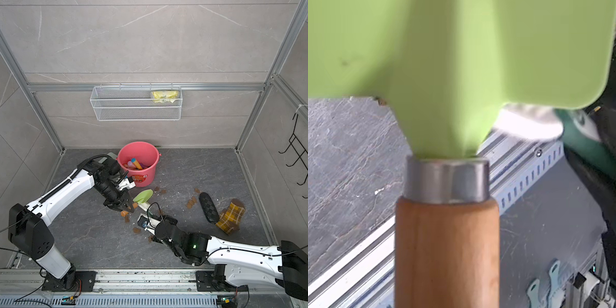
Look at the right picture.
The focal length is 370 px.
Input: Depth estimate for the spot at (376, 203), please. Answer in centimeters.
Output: About 31.2 cm.
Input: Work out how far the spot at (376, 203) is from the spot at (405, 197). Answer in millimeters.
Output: About 249 mm.
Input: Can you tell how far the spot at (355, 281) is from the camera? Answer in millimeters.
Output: About 342 mm.
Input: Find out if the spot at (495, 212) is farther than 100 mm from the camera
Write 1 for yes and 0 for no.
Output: 0
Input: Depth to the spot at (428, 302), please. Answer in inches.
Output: About 2.7 in.
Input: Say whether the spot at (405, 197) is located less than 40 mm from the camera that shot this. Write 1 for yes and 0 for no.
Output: 0
